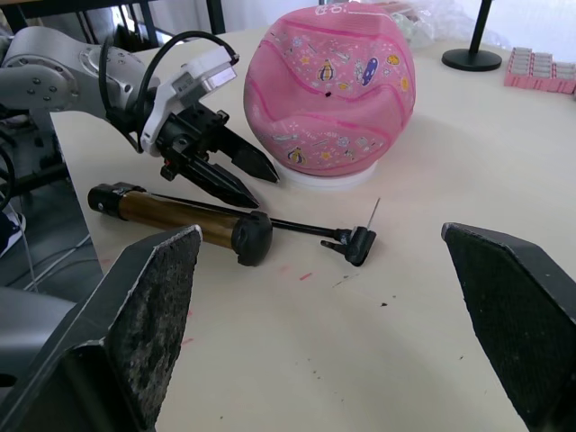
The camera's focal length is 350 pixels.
### How much further away from here is the spot at pixel (427,22) than the spot at pixel (374,71)? Tell me briefly.
30.7 cm more distance.

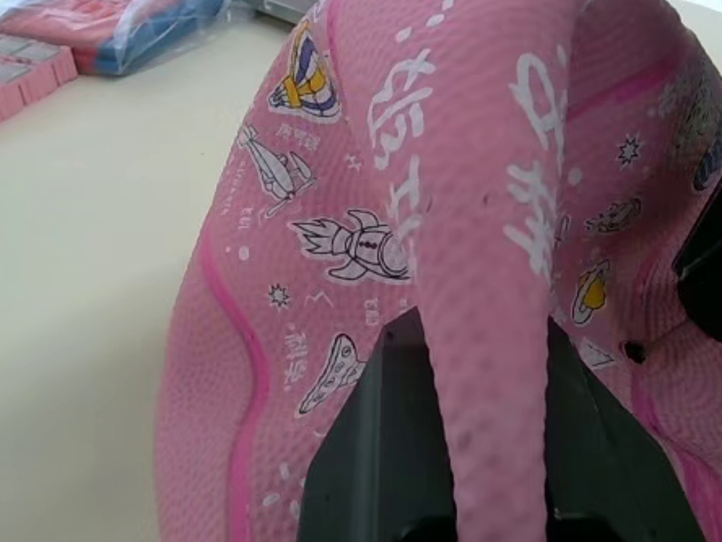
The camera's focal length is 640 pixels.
### How much further away from here is the spot at pixel (358,217) than the spot at pixel (548,78)? Tell me briefly.
4.8 cm more distance.

